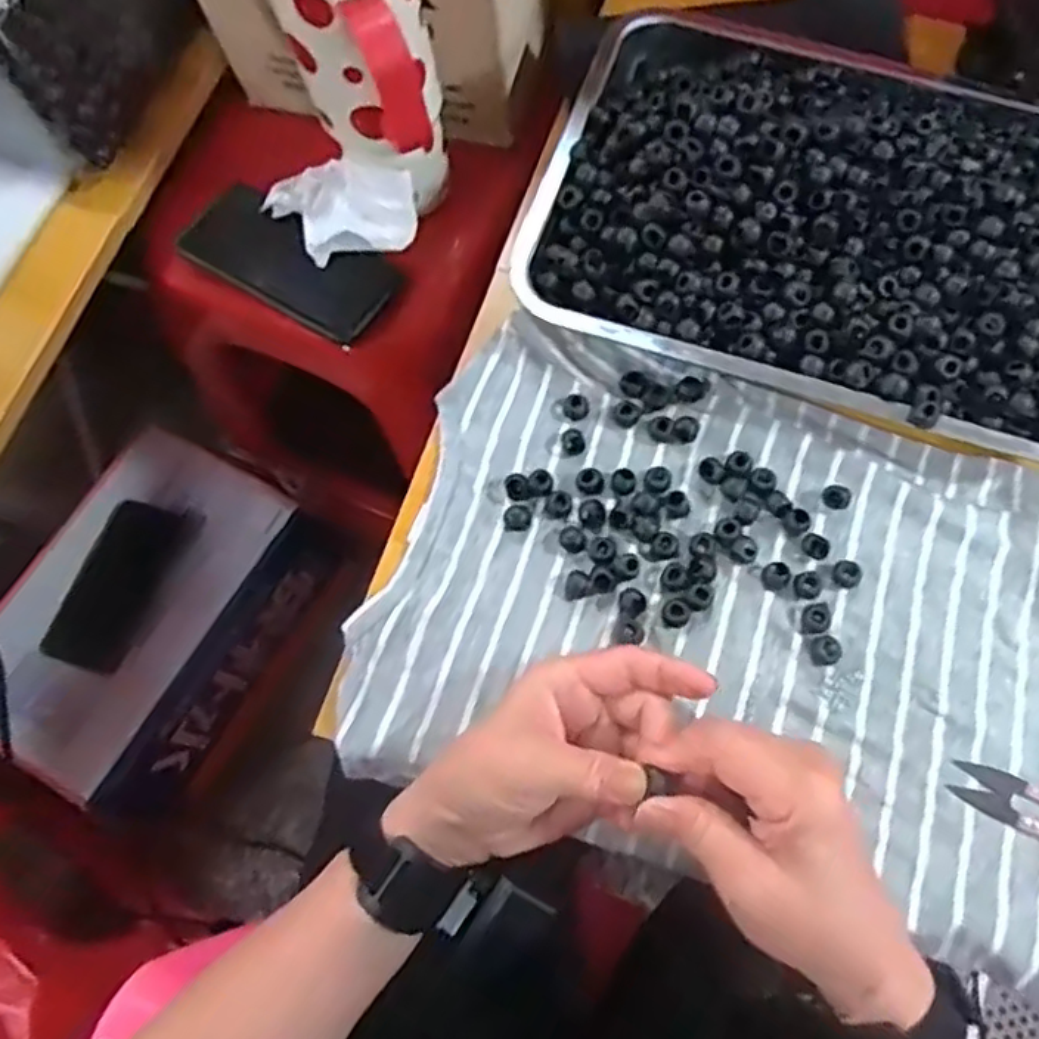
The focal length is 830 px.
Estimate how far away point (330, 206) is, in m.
0.591
